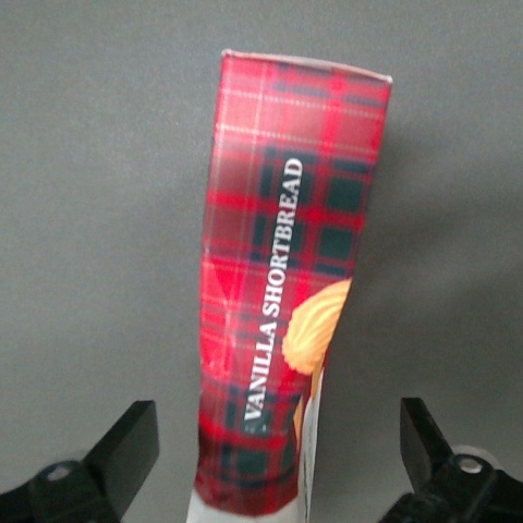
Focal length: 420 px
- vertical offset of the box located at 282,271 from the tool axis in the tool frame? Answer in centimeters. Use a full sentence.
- The up/down move of the end effector in its own frame that lines it up with the box located at 282,271 is 6.0 centimeters up.
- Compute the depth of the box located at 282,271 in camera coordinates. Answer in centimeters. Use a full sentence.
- From the viewpoint of this photo, the box located at 282,271 is 10.5 centimeters away.
